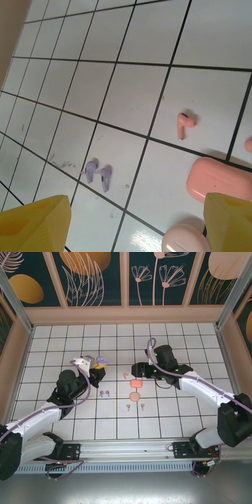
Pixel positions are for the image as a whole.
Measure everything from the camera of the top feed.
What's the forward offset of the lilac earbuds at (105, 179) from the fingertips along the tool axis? 6.3 in forward.
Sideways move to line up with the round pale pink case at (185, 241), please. 2.0 in to the right.
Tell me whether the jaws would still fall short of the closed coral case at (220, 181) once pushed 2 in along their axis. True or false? true
